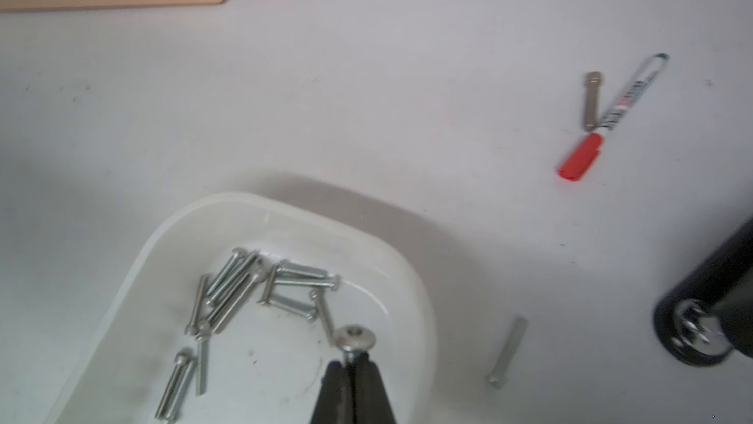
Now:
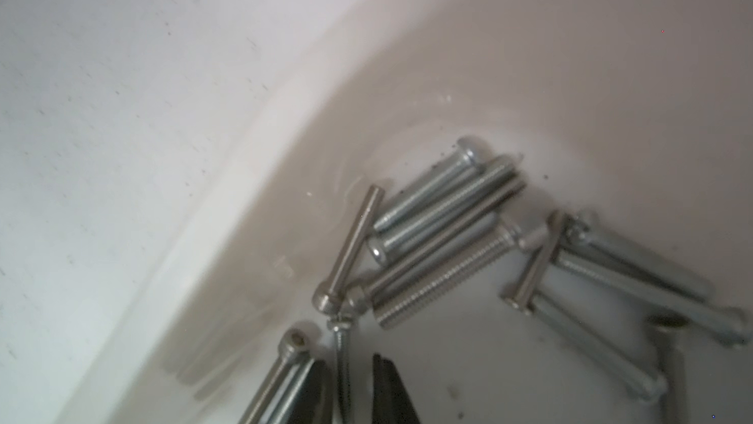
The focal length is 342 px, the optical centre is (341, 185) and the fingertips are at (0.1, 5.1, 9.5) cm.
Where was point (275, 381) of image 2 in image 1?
[174, 379]
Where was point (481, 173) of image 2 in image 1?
[244, 259]
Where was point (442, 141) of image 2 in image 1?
[229, 252]
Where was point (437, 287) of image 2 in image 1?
[233, 308]
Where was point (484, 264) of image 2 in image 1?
[249, 292]
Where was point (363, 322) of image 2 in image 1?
[209, 336]
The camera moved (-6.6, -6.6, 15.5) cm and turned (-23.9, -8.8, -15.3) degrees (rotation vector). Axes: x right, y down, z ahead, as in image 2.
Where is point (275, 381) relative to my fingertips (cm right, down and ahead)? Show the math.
Match in image 1: (174, 379)
Lens distortion: small
Without the rotation = (174, 379) rotated by (23.9, 8.8, 15.3) degrees = (228, 179)
Disparity in y = 179 - 381 = -202 px
Pixels from centre = 179 - 185 = -6 px
Depth = (focal length × move down - pixels from centre × move ahead) / disparity = (342 × (-6.6) - (-6) × 15.5) / (-202) = (-2257.2 - (-93)) / (-202) = -2164.2 / (-202) = 10.7 cm
Right of the camera ≈ -2.1 cm
Down from the camera ≈ 5.7 cm
From the fingertips = (right, down, depth) - fingertips = (-2.1, 5.7, 10.7) - (0.1, 5.1, 9.5) = (-2.2, 0.6, 1.2) cm
Would closing now pinch that exact spot? maybe
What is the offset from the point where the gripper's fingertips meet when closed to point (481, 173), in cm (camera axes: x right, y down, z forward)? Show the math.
Match in image 1: (244, 259)
Lens distortion: small
Without the rotation = (244, 259) rotated by (23.9, 8.8, 15.3) degrees = (302, 95)
Disparity in x = 302 - 481 = -179 px
Pixels from centre = 302 - 341 = -39 px
Depth = (focal length × move right - pixels from centre × move ahead) / disparity = (342 × (-6.6) - (-39) × 15.5) / (-179) = (-2257.2 - (-604.5)) / (-179) = -1652.7 / (-179) = 9.2 cm
Right of the camera = (x - centre x) × depth / focal length = (481 - 341) × 9.2 / 342 = 3.8 cm
Down from the camera = (y - centre y) × depth / focal length = (173 - 185) × 9.2 / 342 = -0.3 cm
From the fingertips = (right, down, depth) - fingertips = (3.8, -0.3, 9.2) - (0.1, 5.1, 9.5) = (3.7, -5.4, -0.3) cm
Would closing now pinch that exact spot? no
